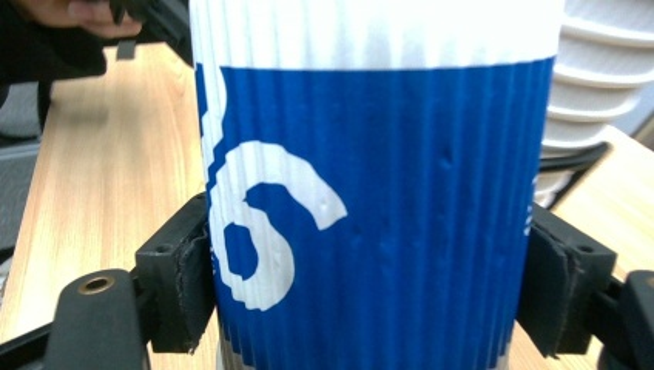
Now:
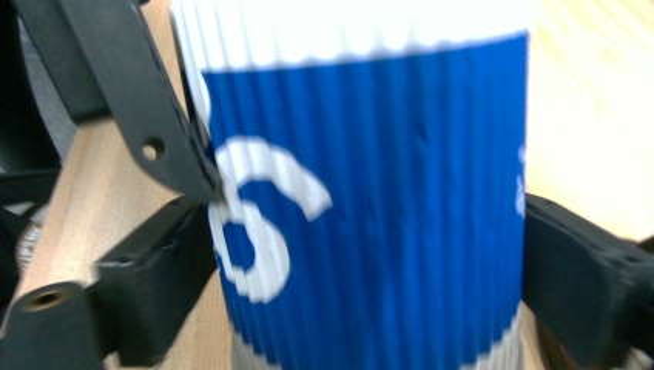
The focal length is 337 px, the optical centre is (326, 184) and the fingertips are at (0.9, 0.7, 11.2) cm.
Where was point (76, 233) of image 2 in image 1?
[40, 259]
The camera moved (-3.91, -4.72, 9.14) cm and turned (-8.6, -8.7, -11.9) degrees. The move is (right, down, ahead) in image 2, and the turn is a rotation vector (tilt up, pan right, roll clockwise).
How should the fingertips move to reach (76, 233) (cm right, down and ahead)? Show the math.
Same point in image 1: (40, 259)
Lens distortion: small
Corrected for the turn = (40, 259) rotated by (8.6, 8.7, 11.9) degrees = (117, 154)
Disparity in y = 154 - 233 = -79 px
Pixels from centre = 154 - 184 = -30 px
Depth = (focal length * move down - pixels from centre * move ahead) / disparity = (337 * (-4.72) - (-30) * 9.14) / (-79) = (-1590.64 - (-274.2)) / (-79) = -1316.44 / (-79) = 16.7 cm
Right of the camera: about -12.6 cm
Down from the camera: about 2.5 cm
Offset = (right, down, depth) - fingertips = (-12.6, 2.5, 16.7) - (0.9, 0.7, 11.2) = (-13.5, 1.8, 5.5) cm
Would the fingertips close on that exact spot? no
